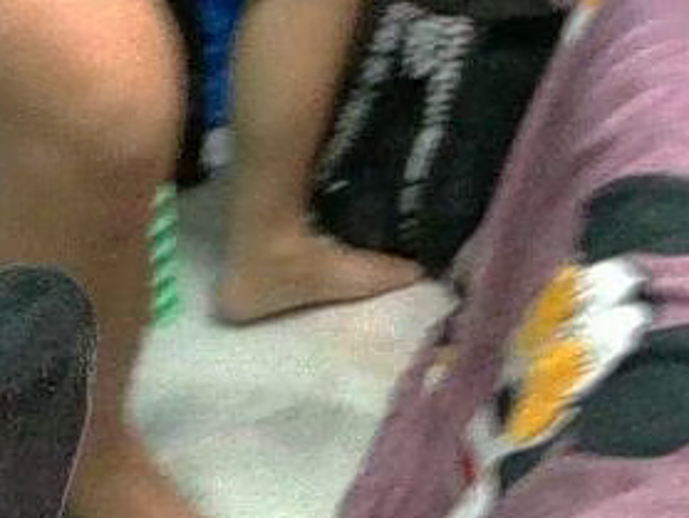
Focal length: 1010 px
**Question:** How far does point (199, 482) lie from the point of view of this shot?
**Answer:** ~37.6 inches

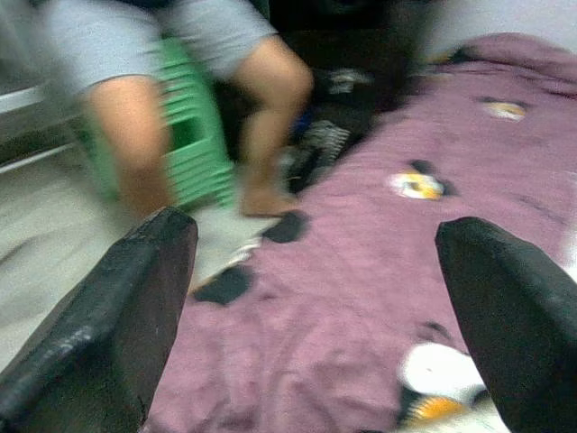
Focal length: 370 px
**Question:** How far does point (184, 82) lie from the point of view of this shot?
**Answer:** ~37.8 inches

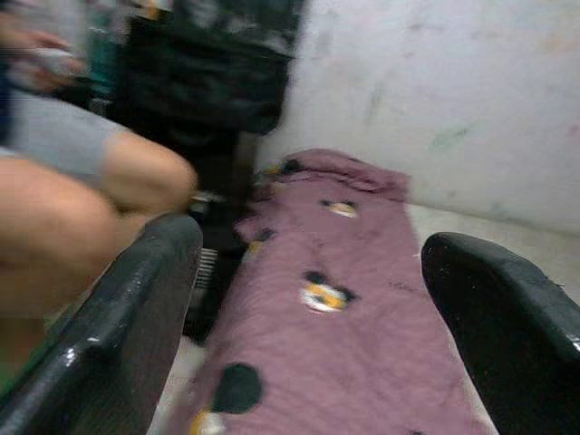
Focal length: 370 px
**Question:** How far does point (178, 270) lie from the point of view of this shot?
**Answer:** ~3.3 inches

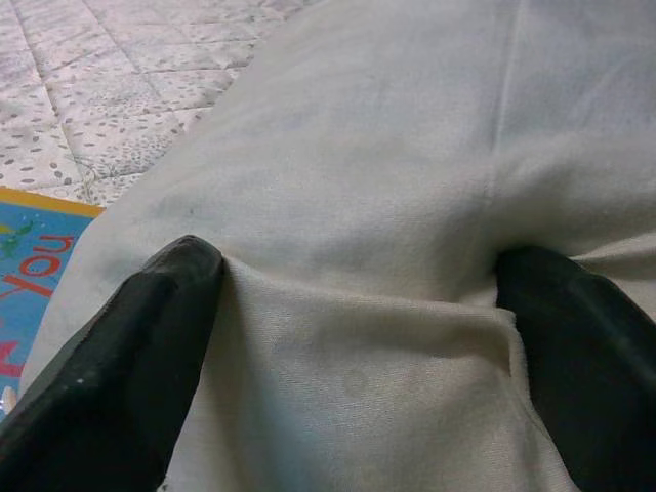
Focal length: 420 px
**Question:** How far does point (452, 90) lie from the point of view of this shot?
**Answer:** ~4.5 inches

